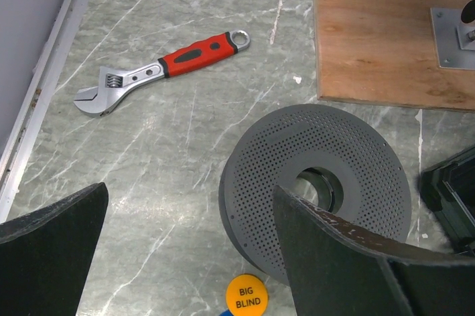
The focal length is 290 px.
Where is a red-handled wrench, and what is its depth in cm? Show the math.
Location: (97, 100)
Opposite edges: (75, 104), (227, 32)
Size in pixels = √((227 - 75)² + (104 - 32)²) = 168 px
True size ≈ 23.0 cm
Depth = focal length · true size / size in pixels = 290 · 23.0 / 168 = 39.7 cm
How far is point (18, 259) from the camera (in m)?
0.078
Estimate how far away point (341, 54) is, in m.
0.406
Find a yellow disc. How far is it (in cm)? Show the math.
Location: (247, 292)
Opposite edges: (226, 294), (267, 294)
Size in pixels = 267 - 226 = 41 px
True size ≈ 4.8 cm
Depth = focal length · true size / size in pixels = 290 · 4.8 / 41 = 34.0 cm
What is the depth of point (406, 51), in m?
0.411
